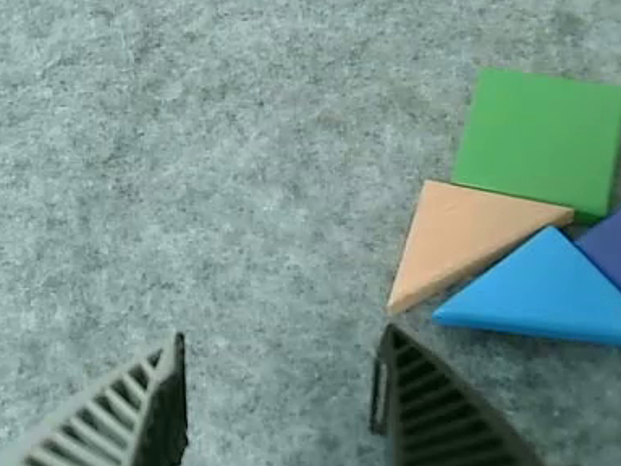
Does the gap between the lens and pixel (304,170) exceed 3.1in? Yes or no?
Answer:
Yes.
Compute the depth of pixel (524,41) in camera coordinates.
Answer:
About 8in.
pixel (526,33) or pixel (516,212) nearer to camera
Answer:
Pixel (516,212).
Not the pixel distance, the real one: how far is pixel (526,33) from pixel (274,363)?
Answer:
About 4in.
